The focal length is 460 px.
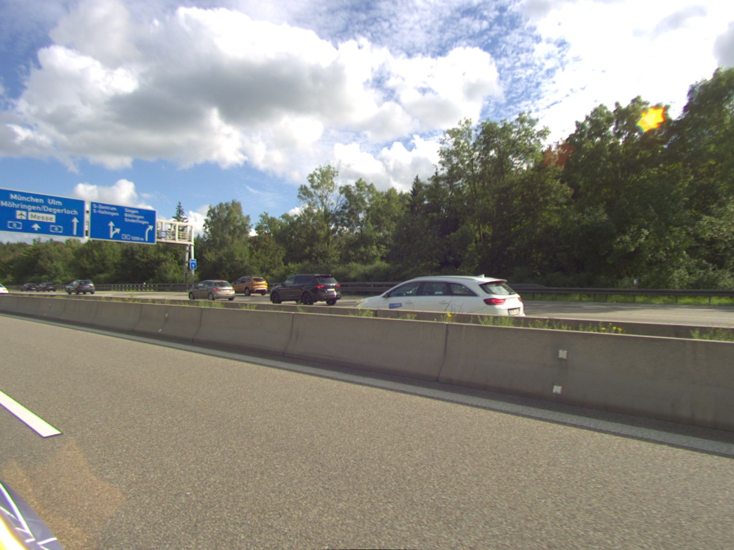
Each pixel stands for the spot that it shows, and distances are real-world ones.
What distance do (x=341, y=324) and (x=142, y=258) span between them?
2981 inches

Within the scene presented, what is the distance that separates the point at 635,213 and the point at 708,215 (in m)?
10.1

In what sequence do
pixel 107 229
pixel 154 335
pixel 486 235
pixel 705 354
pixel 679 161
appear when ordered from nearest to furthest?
pixel 705 354 → pixel 154 335 → pixel 679 161 → pixel 486 235 → pixel 107 229

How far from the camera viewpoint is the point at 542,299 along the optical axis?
8.97 metres

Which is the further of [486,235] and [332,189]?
[332,189]

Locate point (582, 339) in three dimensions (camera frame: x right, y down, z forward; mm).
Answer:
(2547, 740, 5373)

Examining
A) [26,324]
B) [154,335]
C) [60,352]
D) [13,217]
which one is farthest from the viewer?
[13,217]

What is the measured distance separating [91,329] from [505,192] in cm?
3054

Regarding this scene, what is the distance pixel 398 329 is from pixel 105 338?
30.7 feet

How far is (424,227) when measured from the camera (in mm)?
39230

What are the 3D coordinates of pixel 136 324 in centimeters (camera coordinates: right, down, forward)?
(-676, 142, 1353)

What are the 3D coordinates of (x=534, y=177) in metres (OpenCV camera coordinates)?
(13.65, -7.74, 37.07)

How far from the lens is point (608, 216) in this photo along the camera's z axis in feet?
97.0

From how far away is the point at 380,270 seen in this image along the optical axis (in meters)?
44.5

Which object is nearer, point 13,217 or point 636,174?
point 636,174

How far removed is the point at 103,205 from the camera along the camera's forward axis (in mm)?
52679

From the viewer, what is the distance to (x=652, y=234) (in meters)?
27.7

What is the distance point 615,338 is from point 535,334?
0.91m

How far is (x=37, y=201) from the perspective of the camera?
157 ft

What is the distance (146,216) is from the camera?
185ft

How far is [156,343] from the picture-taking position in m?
11.0

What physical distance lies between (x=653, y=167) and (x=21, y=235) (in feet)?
183

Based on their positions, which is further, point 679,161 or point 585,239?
point 585,239
